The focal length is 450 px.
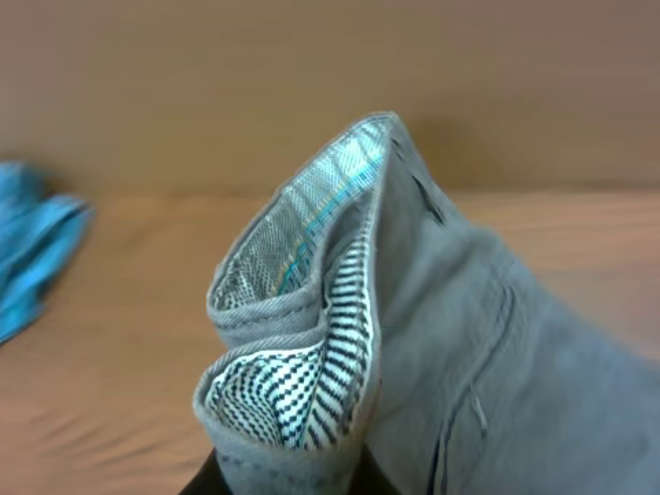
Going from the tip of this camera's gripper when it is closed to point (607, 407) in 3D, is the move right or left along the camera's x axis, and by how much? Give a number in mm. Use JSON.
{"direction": "right", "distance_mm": 147}

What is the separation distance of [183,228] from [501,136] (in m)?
0.31

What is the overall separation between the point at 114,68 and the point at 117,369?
0.857 ft

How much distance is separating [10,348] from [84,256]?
12.0 centimetres

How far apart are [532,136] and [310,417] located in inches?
12.58

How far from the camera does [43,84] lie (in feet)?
1.20

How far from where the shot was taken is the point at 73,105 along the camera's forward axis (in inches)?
15.09

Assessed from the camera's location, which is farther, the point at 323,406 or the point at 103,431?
the point at 103,431

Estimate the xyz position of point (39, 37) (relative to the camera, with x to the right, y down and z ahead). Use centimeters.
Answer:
(-22.2, -16.0, 31.8)

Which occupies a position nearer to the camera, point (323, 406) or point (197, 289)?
point (323, 406)

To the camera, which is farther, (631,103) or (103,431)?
(103,431)

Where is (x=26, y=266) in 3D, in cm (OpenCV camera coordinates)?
(-33.3, 2.0, 45.9)

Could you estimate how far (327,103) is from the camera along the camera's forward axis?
13.21 inches

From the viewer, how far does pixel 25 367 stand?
1.375 ft

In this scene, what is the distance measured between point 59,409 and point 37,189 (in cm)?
26.7

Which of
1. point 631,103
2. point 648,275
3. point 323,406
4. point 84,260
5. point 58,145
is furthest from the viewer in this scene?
point 84,260

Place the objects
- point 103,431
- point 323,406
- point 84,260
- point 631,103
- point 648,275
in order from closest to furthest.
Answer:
1. point 323,406
2. point 631,103
3. point 648,275
4. point 103,431
5. point 84,260

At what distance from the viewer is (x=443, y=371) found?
242mm

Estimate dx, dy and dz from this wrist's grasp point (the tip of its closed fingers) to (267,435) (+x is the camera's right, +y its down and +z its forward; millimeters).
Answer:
(-1, -5, -24)

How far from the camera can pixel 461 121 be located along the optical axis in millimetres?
332

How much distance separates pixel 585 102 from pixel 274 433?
31.5 cm

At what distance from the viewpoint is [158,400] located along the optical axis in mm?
368

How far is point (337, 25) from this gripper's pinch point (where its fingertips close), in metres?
0.25

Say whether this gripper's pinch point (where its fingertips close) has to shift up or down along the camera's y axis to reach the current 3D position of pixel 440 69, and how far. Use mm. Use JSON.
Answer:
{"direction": "up", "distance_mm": 150}

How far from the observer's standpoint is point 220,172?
441 millimetres

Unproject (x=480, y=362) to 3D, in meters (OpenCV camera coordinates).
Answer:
(0.079, 0.061, 0.244)

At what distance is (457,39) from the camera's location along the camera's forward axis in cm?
27.4
